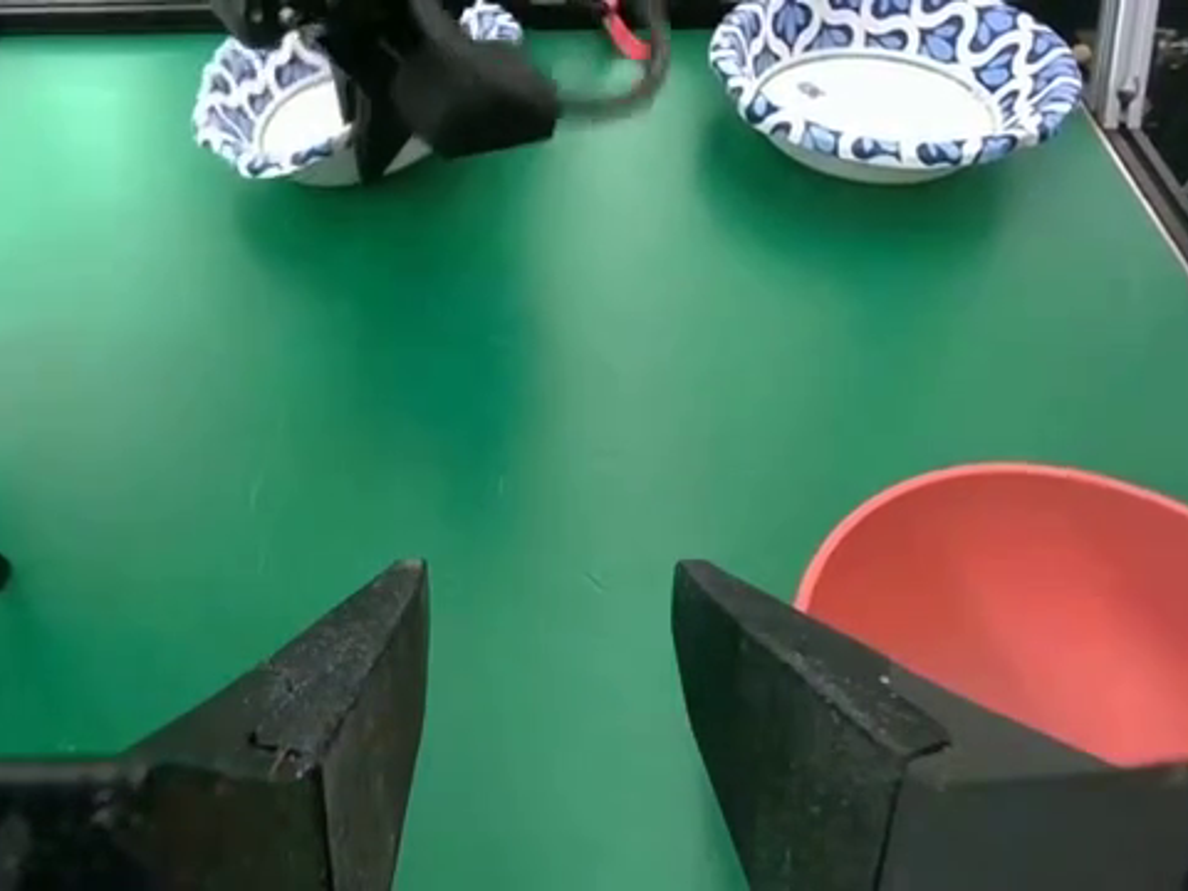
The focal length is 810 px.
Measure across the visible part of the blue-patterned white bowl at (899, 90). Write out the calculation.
Physical size ~ 17.1 cm
Opposite edges: (726, 91), (1080, 91)
Size in pixels = 1080 - 726 = 354 px
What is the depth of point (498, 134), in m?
0.30
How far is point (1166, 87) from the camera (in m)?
0.53
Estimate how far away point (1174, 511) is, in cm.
22.4
